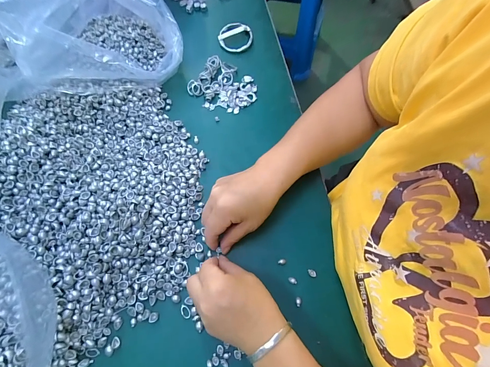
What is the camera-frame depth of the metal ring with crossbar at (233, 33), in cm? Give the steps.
Edges: (217, 38), (253, 38)
True span across the view ≈ 6.1 cm
Apparent span = 253 − 217 = 36 px
Focal length ≈ 260 px
Distance from the camera = focal length × true span / apparent span = 260 × 6.1 / 36 = 44.1 cm
